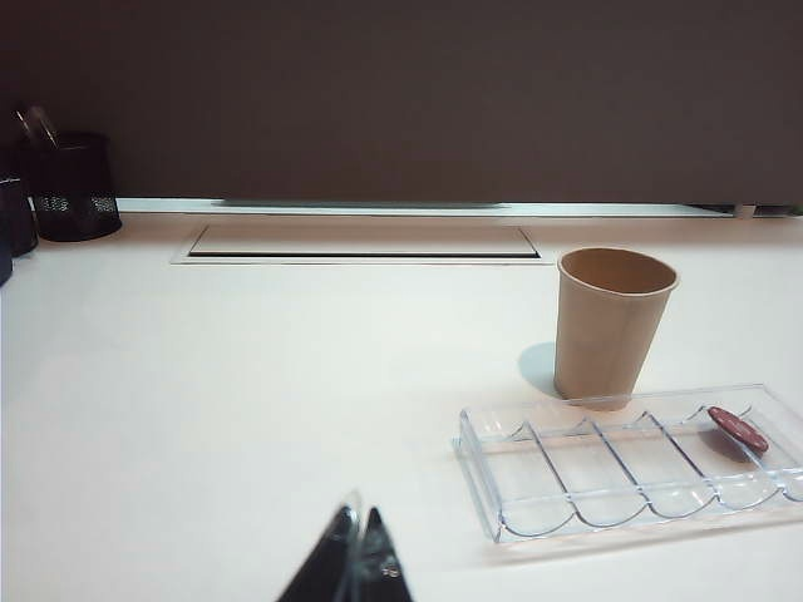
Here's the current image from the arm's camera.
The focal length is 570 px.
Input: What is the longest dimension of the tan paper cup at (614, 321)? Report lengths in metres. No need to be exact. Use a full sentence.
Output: From one end to the other, the tan paper cup at (614, 321) is roughly 0.10 m.
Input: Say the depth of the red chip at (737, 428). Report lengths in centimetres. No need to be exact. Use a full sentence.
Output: Looking through the camera, the red chip at (737, 428) is about 35 cm away.
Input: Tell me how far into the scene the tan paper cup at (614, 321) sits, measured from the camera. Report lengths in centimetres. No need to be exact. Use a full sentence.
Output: The depth of the tan paper cup at (614, 321) is 34 cm.
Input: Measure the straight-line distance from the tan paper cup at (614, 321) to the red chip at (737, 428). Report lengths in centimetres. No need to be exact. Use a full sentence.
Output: As the crow flies, the tan paper cup at (614, 321) to the red chip at (737, 428) is 10 cm.
